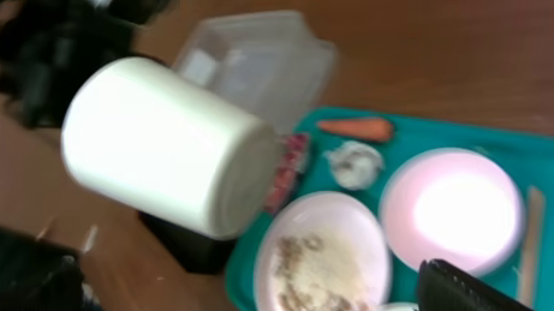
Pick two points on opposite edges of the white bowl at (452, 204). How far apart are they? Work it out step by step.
True span ≈ 12.2 cm
Edges: (381, 203), (523, 217)
Span in the image = sqrt((523 - 381)^2 + (217 - 203)^2) = 143 px
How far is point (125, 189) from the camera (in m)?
0.190
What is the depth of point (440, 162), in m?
0.375
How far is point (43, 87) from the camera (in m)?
0.233
